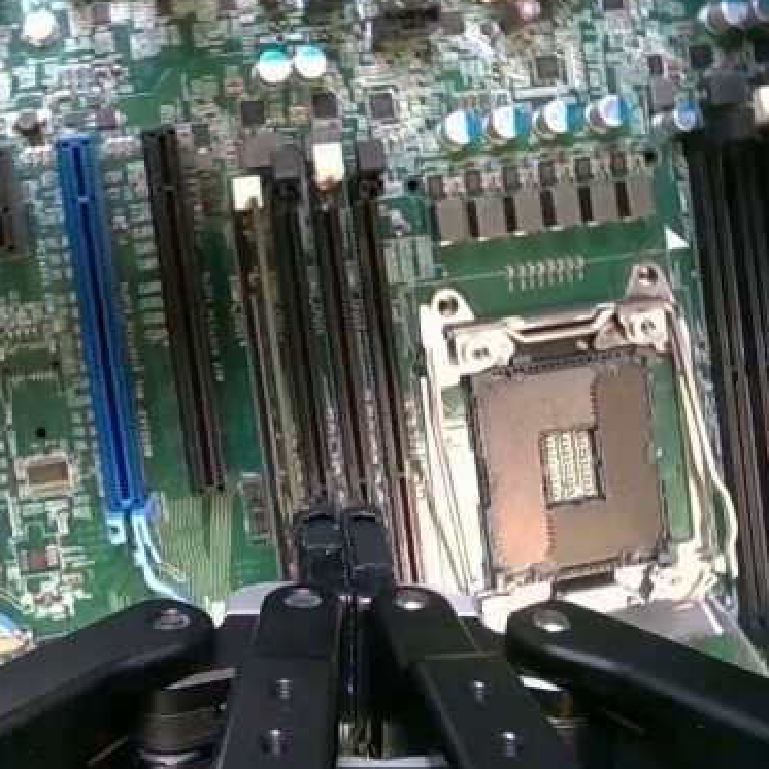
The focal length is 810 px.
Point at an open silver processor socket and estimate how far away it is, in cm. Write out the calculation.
Location: (561, 446)
Edges: (428, 461), (708, 425)
Size in the image = sqrt((708 - 428)^2 + (461 - 425)^2) = 282 px
Actual size: about 7.7 cm
Depth = focal length * actual size / size in the image = 810 * 7.7 / 282 = 22.1 cm
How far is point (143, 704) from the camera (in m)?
0.10
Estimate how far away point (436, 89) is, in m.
0.21
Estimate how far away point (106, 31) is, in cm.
20.3
